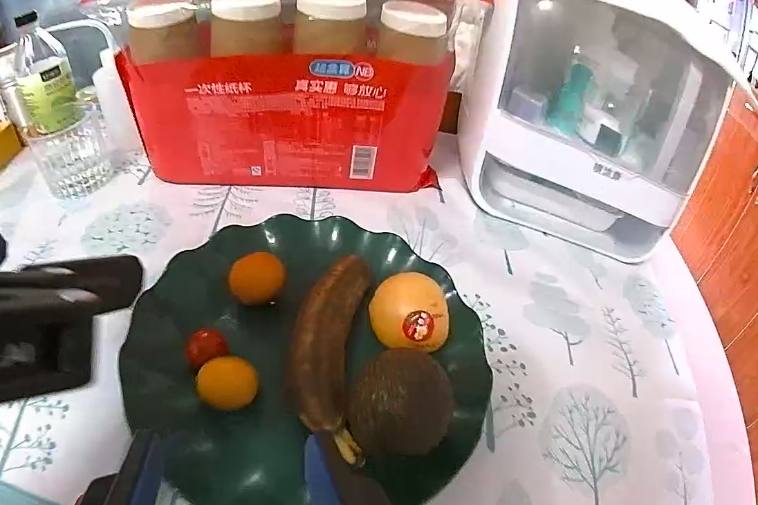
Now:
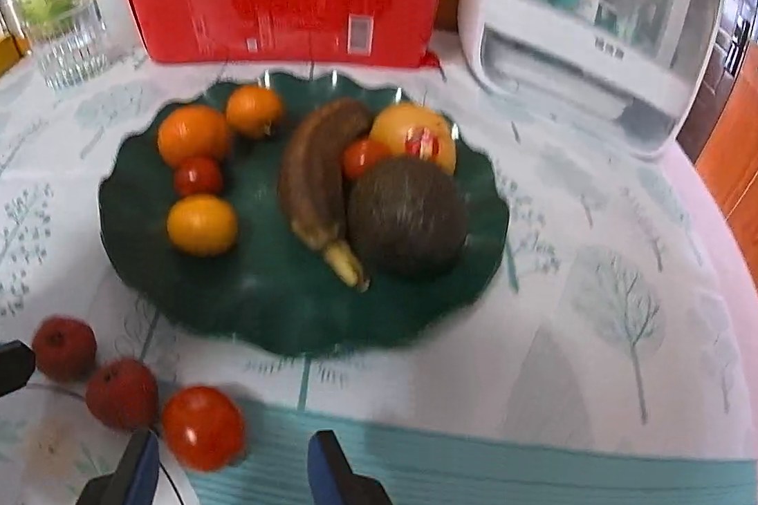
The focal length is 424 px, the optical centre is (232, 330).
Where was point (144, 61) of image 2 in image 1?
[148, 175]
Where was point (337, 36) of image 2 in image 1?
[340, 164]
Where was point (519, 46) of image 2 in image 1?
[518, 172]
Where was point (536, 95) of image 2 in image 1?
[530, 214]
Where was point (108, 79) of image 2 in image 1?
[112, 195]
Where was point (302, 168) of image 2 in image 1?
[309, 360]
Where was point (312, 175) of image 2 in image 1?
[317, 368]
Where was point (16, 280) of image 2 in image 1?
[43, 434]
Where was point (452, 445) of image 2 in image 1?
out of view
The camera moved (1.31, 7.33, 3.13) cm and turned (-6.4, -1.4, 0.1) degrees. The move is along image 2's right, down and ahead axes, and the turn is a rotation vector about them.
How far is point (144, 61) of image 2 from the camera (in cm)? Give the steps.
Match in image 1: (148, 175)
Lens distortion: too large to triangulate
Estimated depth ≈ 38.1 cm
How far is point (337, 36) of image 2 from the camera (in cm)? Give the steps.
Match in image 1: (340, 164)
Lens distortion: too large to triangulate
Estimated depth ≈ 30.6 cm
